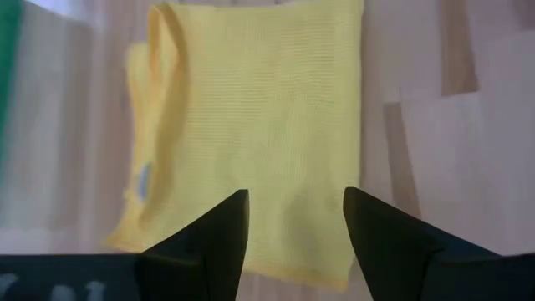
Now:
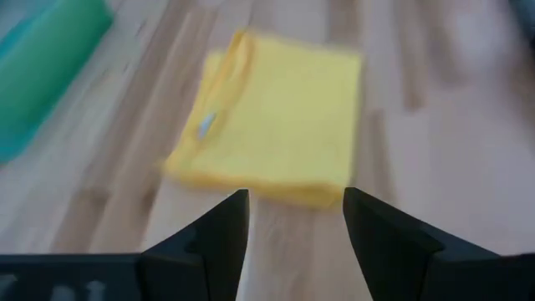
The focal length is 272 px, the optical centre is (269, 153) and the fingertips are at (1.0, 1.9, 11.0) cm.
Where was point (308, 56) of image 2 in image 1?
[267, 22]
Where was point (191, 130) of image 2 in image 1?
[135, 187]
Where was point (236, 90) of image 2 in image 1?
[174, 112]
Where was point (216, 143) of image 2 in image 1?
[166, 208]
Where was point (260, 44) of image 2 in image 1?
[192, 19]
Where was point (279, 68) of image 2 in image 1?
[227, 56]
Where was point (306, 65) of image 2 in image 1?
[267, 41]
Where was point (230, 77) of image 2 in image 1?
[160, 89]
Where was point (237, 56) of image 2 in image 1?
[162, 50]
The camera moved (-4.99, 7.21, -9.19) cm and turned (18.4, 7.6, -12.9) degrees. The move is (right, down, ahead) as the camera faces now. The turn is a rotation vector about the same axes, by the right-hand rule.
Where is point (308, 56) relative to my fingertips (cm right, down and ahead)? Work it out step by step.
Match in image 1: (267, 22)
Lens distortion: small
Corrected for the turn = (267, 22) rotated by (-18.4, -7.6, 12.9) degrees = (250, 116)
Parallax in y = 116 - 56 = 60 px
Pixels from centre = 116 - 153 = -37 px
Depth = (focal length * move down - pixels from centre * move ahead) / parallax = (272 * 7.21 - (-37) * (-9.19)) / 60 = (1961.12 - 340.03) / 60 = 1621.09 / 60 = 27.0 cm
Right of the camera = (x - centre x) * depth / focal length = (308 - 269) * 27.0 / 272 = 3.9 cm
Down from the camera = (y - centre y) * depth / focal length = (56 - 153) * 27.0 / 272 = -9.6 cm
From the fingertips = (right, down, depth) - fingertips = (3.9, -9.6, 27.0) - (1.0, 1.9, 11.0) = (2.9, -11.5, 16.0) cm
Between the fingers? no
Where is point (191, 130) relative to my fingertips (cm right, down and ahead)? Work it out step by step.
Match in image 1: (135, 187)
Lens distortion: small
Corrected for the turn = (135, 187) rotated by (-18.4, -7.6, 12.9) degrees = (57, 247)
Parallax in x = 57 - 191 = -134 px
Pixels from centre = 57 - 269 = -212 px
Depth = (focal length * move right - pixels from centre * move ahead) / parallax = (272 * (-4.99) - (-212) * (-9.19)) / (-134) = (-1357.28 - 1948.28) / (-134) = -3305.56 / (-134) = 24.7 cm
Right of the camera = (x - centre x) * depth / focal length = (191 - 269) * 24.7 / 272 = -7.1 cm
Down from the camera = (y - centre y) * depth / focal length = (130 - 153) * 24.7 / 272 = -2.1 cm
From the fingertips = (right, down, depth) - fingertips = (-7.1, -2.1, 24.7) - (1.0, 1.9, 11.0) = (-8.1, -4.0, 13.7) cm
Between the fingers? no
